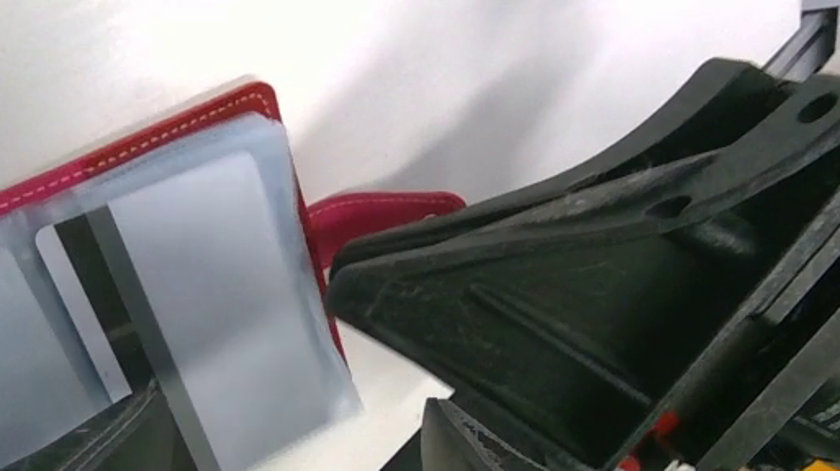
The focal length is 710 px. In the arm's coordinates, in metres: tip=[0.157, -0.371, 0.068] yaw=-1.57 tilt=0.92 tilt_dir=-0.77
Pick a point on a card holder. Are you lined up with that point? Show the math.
Card holder: at (140, 280)
Going straight down, the gripper lands at: (166, 353)
Offset right in the picture ≈ -0.007 m
Offset up in the picture ≈ 0.020 m
Picture right, in the arm's axes = (cos(yaw), sin(yaw)) = (cos(-1.57), sin(-1.57)) = (0.001, -1.000)
Picture up, in the arm's axes = (-sin(yaw), cos(yaw)) = (1.000, 0.001)
Move = offset right · picture right + offset up · picture up = -0.007 · (0.001, -1.000) + 0.020 · (1.000, 0.001) = (0.020, 0.007) m
Goal = tip + move = (0.157, -0.371) + (0.020, 0.007) = (0.177, -0.364) m
Length of the move = √(0.020² + 0.007²) = 0.021 m
Lined up (within 0.02 m)? 0.021 ≥ 0.02, so no
